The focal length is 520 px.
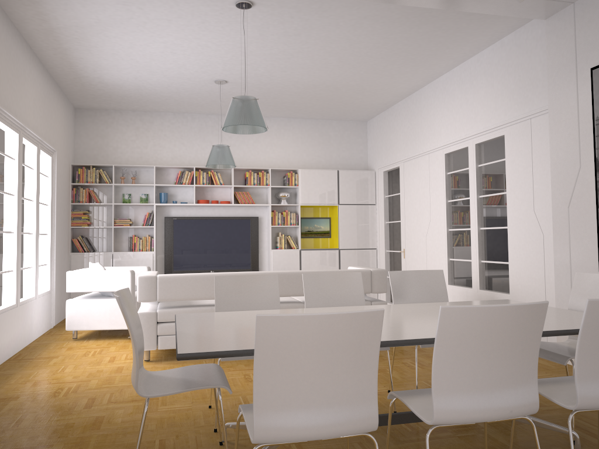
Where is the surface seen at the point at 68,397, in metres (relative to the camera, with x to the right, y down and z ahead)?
(-1.76, 1.40, 3.95)

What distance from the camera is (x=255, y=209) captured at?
953cm

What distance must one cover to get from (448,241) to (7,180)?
5.51 metres

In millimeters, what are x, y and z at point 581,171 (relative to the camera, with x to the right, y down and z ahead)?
(2534, -384, 4666)

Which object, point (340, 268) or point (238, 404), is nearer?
point (238, 404)

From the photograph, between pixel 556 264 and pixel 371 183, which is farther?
pixel 371 183

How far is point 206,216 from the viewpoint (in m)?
9.31

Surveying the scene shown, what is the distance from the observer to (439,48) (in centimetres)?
633

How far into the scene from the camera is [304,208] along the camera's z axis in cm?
975

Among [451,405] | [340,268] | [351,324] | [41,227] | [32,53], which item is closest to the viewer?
[351,324]

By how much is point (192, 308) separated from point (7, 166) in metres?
2.47

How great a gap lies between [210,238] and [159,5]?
482 centimetres

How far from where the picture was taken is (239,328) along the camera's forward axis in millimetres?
2718

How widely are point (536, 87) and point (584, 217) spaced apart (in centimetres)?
161

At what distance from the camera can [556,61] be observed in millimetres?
4974

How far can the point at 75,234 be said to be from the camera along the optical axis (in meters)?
8.77

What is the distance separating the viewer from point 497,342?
6.62 ft

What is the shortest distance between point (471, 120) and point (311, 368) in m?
5.57

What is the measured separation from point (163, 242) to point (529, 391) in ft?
25.5

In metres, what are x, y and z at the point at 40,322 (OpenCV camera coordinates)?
(-3.30, 1.39, 6.61)

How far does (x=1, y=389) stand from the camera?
13.8ft

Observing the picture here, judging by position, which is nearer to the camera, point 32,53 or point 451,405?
point 451,405

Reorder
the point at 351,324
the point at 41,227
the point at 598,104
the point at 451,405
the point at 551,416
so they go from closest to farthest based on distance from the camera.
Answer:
the point at 351,324 → the point at 451,405 → the point at 551,416 → the point at 598,104 → the point at 41,227
